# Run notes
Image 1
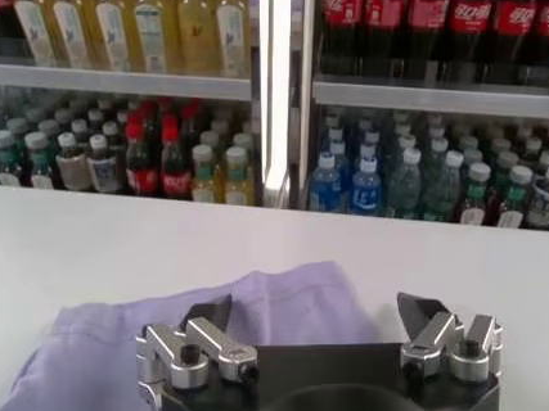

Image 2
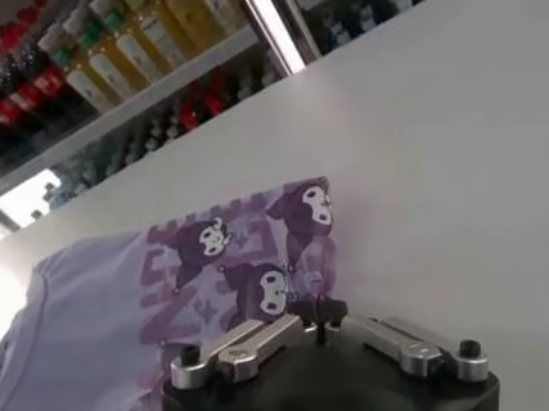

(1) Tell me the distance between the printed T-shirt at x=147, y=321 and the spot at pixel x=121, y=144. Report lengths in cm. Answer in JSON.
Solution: {"result_cm": 110.7}
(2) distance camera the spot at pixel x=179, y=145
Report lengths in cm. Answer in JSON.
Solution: {"result_cm": 47.2}
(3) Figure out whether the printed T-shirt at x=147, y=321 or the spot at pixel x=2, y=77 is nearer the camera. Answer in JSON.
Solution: {"result": "printed T-shirt at x=147, y=321"}
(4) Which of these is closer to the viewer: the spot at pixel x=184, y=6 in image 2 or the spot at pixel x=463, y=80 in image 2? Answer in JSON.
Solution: {"result": "spot at pixel x=463, y=80 in image 2"}
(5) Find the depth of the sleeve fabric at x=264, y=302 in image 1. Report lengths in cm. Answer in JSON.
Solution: {"result_cm": 22.7}
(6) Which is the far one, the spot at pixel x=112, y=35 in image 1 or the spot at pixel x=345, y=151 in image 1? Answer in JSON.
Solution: {"result": "spot at pixel x=345, y=151 in image 1"}
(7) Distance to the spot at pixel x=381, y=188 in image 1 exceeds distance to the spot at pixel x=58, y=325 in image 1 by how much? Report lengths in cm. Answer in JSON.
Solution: {"result_cm": 65.0}
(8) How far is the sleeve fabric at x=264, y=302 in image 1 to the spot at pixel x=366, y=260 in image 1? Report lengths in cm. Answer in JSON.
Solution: {"result_cm": 6.9}
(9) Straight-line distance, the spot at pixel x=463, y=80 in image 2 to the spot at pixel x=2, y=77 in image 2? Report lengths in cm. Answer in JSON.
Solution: {"result_cm": 103.8}
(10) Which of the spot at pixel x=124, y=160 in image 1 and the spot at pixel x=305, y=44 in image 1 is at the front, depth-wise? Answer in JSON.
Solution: {"result": "spot at pixel x=305, y=44 in image 1"}
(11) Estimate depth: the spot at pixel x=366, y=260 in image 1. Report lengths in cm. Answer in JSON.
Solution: {"result_cm": 25.4}
